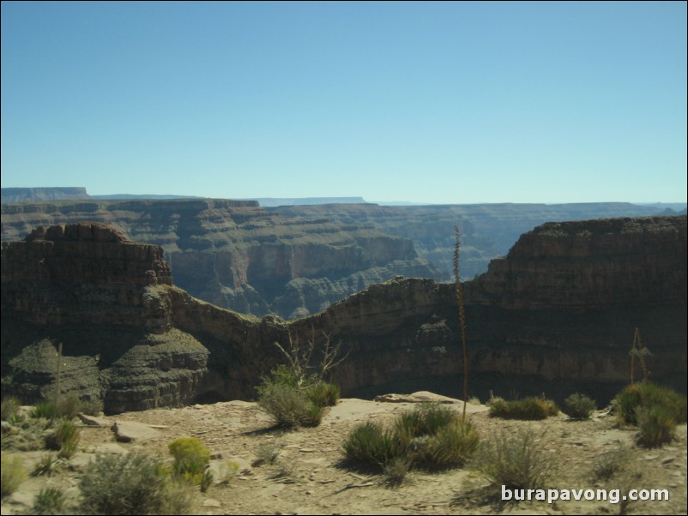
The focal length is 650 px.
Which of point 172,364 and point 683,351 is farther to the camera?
point 172,364

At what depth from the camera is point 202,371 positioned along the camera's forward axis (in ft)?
152

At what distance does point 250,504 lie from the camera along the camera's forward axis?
10.4 meters

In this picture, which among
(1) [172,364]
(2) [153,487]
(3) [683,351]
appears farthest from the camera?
(1) [172,364]

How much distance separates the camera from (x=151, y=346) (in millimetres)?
45656

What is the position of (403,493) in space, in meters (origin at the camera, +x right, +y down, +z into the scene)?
(0.97, 3.83, 10.51)

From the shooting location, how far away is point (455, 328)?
166 feet

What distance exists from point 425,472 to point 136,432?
703 cm

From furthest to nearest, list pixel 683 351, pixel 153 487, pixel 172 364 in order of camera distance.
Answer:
pixel 172 364 → pixel 683 351 → pixel 153 487

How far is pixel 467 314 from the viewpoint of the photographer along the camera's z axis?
2071 inches

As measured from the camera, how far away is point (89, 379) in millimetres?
41812

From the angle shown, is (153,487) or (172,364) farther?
(172,364)

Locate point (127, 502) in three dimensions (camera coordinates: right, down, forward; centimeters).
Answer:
(-321, 363, 957)

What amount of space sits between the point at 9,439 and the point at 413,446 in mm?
7574

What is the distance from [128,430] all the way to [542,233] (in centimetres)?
4494

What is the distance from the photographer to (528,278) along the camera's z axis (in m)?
52.7

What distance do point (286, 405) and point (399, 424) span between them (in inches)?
144

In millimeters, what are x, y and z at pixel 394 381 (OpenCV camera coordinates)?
(3763, 9231, 48438)

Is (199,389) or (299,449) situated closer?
(299,449)

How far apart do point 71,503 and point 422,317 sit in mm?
43734

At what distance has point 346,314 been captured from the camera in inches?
1983

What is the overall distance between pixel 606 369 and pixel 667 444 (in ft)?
125

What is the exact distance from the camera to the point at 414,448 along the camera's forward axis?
39.1 feet
